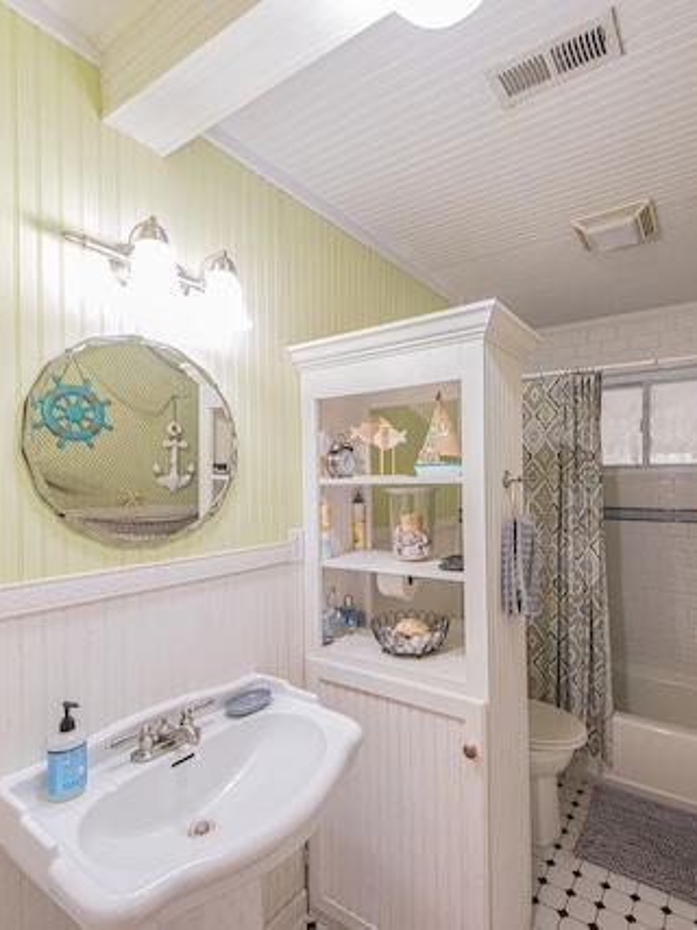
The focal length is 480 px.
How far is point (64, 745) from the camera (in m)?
1.025
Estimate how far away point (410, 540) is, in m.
1.600
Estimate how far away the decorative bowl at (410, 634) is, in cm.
157.7
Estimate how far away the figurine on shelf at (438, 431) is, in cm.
153.0
